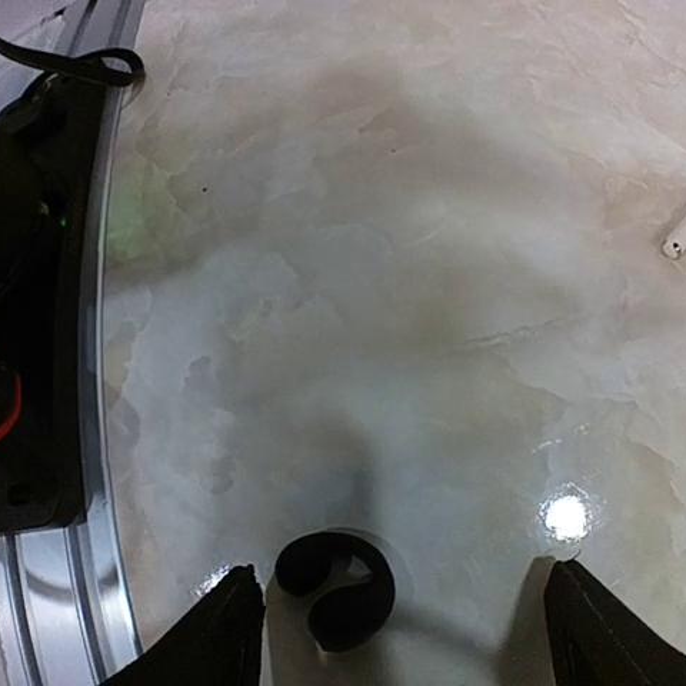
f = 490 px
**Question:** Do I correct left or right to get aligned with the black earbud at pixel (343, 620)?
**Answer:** left

